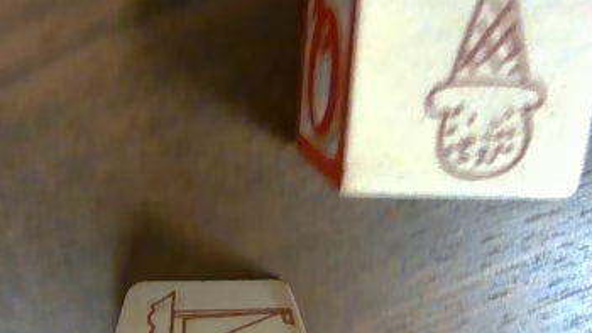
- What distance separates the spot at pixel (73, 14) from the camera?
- 8.5 cm
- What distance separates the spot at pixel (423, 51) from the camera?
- 6.6 cm
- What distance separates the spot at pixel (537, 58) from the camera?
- 6.8 cm
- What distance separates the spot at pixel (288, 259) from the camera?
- 10.1 cm
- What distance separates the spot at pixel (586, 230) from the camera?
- 11.1 cm
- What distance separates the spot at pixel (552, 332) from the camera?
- 11.5 cm
